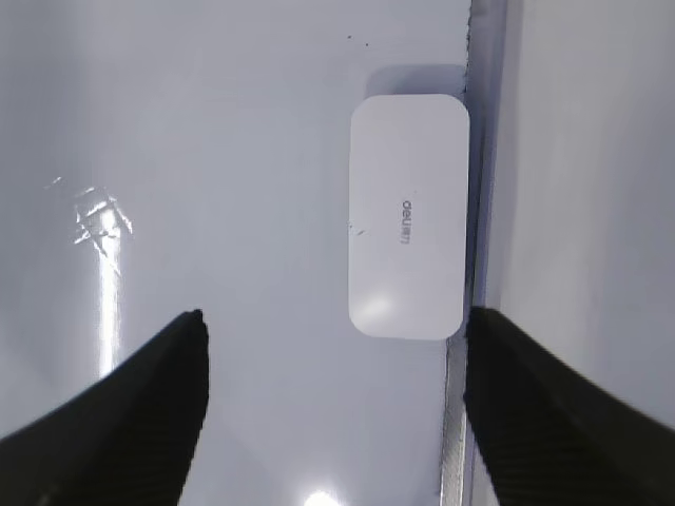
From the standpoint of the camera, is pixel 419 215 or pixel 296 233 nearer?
pixel 419 215

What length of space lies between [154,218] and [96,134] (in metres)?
0.06

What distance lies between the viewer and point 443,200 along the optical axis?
10.42 inches

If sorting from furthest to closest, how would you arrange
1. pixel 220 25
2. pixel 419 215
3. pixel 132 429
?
pixel 220 25
pixel 419 215
pixel 132 429

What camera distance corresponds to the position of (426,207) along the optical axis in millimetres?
266

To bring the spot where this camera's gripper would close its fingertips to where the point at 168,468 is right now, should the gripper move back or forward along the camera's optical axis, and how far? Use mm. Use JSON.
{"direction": "back", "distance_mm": 25}

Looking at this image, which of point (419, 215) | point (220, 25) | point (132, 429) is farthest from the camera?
point (220, 25)

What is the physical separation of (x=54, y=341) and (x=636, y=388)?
353 millimetres

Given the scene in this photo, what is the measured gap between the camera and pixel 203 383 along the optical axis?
11.5 centimetres

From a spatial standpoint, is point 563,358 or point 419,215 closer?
point 419,215

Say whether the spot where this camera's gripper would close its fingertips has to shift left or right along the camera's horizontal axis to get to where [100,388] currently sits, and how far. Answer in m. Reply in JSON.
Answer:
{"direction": "left", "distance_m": 0.038}

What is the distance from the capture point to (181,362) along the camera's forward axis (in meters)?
0.10

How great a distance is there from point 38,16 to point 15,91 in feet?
0.16

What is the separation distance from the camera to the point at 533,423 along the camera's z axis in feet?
0.28

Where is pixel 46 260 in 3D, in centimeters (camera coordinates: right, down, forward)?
(-18.5, 1.7, 33.0)

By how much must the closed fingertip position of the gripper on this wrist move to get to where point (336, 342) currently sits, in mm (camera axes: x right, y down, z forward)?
(-1, 39, 186)

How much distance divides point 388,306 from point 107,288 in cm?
17.9

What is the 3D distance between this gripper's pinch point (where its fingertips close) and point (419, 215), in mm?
156

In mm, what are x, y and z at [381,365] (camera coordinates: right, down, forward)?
(24, 77, 304)

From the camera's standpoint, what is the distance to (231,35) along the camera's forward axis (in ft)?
0.97

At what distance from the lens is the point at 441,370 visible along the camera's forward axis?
0.30 m

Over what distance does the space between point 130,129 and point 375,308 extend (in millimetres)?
181

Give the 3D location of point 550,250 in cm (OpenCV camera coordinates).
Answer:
(11.8, 0.9, 29.3)

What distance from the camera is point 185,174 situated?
0.31 meters

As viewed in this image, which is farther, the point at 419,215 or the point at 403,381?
the point at 403,381

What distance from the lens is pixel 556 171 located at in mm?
287

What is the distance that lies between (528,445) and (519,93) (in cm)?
23.7
